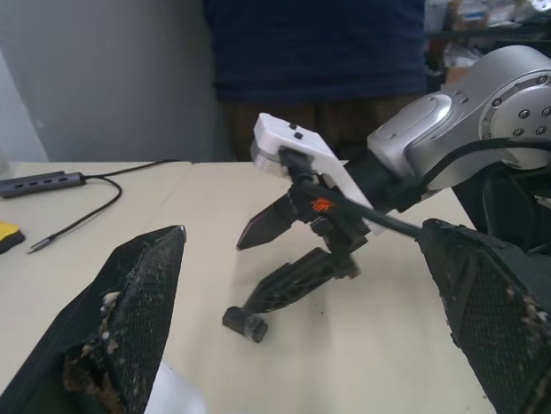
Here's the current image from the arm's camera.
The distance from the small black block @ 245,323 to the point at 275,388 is 6 cm.
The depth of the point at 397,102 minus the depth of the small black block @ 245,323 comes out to 32 cm.
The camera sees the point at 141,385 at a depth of 7 cm.
